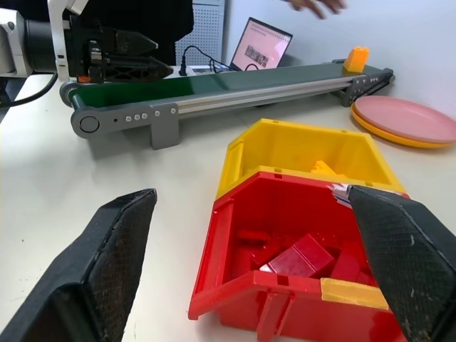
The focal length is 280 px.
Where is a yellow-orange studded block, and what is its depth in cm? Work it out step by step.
Position in the image: (355, 63)
Endpoints: (349, 56), (366, 63)
Size in the image = sqrt((366 - 349)^2 + (63 - 56)^2) = 18 px
Physical size: about 4.1 cm
Depth = focal length * physical size / size in the image = 280 * 4.1 / 18 = 63.8 cm
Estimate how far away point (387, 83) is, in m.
0.686
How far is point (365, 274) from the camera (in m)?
0.231
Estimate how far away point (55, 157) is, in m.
0.378
